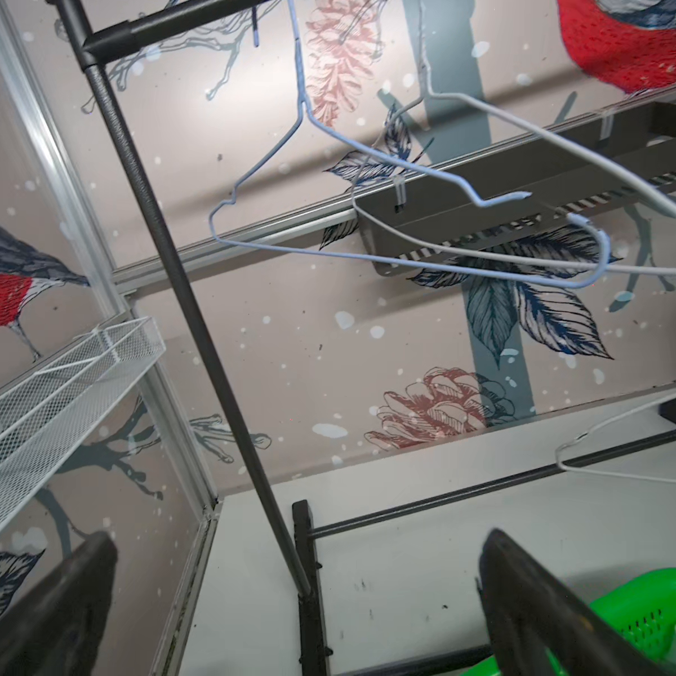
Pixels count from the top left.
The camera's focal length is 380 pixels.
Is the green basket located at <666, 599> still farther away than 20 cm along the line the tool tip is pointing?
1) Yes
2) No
2
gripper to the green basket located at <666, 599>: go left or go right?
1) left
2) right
2
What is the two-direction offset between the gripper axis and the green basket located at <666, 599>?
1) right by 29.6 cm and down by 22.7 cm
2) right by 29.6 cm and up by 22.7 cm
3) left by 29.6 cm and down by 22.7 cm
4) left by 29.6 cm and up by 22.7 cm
1
